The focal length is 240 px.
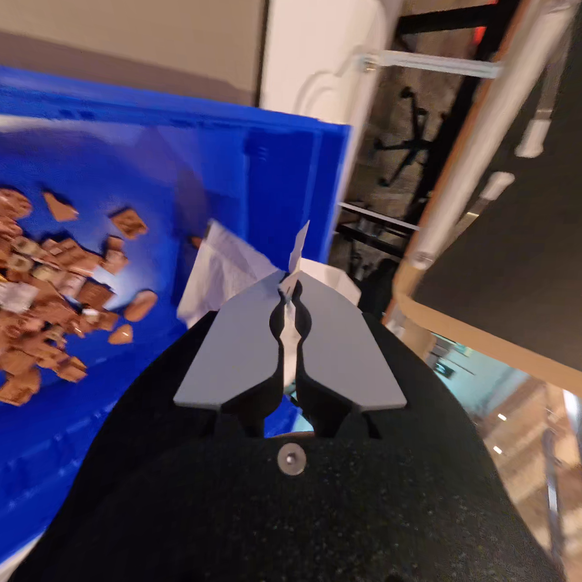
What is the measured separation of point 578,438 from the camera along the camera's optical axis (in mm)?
2761

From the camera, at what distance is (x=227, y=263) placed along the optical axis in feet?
0.596

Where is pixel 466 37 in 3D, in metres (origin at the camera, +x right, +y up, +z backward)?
(1.454, 2.106, -2.028)

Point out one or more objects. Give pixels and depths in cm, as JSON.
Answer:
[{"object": "blue floor", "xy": [157, 176], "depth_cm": 18.7}]

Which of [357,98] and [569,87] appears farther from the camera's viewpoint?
[357,98]

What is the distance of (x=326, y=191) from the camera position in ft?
0.654

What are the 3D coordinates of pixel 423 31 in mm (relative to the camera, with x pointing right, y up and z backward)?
(734, 1443, -1357)

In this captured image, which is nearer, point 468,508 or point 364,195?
point 468,508

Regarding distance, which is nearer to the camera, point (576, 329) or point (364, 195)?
point (576, 329)

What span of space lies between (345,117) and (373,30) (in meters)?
0.083

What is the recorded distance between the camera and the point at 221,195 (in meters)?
0.232

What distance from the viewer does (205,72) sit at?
0.588ft

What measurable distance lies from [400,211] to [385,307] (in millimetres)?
1588

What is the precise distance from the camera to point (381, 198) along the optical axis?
7.586 ft

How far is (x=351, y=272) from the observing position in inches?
88.89

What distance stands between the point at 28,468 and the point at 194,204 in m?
0.219

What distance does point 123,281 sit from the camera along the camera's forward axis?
0.206 metres

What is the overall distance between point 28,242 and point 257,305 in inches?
6.24
